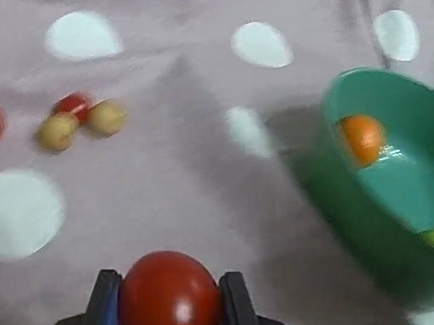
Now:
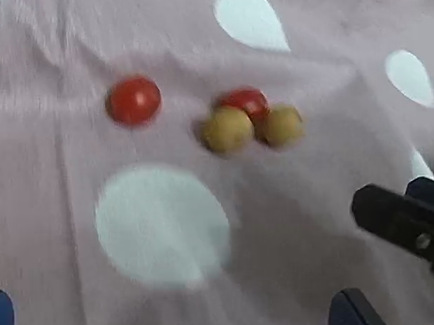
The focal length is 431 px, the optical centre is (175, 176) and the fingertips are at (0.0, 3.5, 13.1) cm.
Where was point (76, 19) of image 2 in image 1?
out of view
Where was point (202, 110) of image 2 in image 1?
[39, 121]
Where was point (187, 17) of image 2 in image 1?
[19, 50]
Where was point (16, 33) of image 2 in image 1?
out of view
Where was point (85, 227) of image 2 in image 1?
out of view
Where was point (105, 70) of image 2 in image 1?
out of view
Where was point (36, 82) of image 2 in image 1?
out of view
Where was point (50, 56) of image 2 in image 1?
out of view
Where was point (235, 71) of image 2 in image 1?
[64, 83]
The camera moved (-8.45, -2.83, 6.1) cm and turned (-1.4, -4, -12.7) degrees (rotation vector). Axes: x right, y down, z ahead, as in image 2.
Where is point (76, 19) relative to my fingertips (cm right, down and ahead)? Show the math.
In image 1: out of view, so can't triangulate
Estimated depth ≈ 22.5 cm
Right of the camera ≈ -5.5 cm
Down from the camera ≈ -8.8 cm
Offset = (right, down, depth) - fingertips = (-5.5, -8.8, 22.5) - (0.0, 3.5, 13.1) = (-5.5, -12.3, 9.4) cm
Between the fingers? no
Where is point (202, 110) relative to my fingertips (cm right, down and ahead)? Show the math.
In image 1: (39, 121)
Lens distortion: small
Without the rotation = (39, 121) rotated by (1.4, 4, 12.7) degrees = (87, 87)
Shift in x = 87 - 202 = -115 px
Pixels from centre = 87 - 175 = -88 px
Depth = (focal length * move right - pixels from centre * move ahead) / shift = (431 * (-8.45) - (-88) * 6.1) / (-115) = (-3641.95 - (-536.8)) / (-115) = -3105.15 / (-115) = 27.0 cm
Right of the camera = (x - centre x) * depth / focal length = (202 - 175) * 27.0 / 431 = 1.7 cm
Down from the camera = (y - centre y) * depth / focal length = (110 - 176) * 27.0 / 431 = -4.1 cm
Offset = (right, down, depth) - fingertips = (1.7, -4.1, 27.0) - (0.0, 3.5, 13.1) = (1.7, -7.6, 13.9) cm
Between the fingers? no
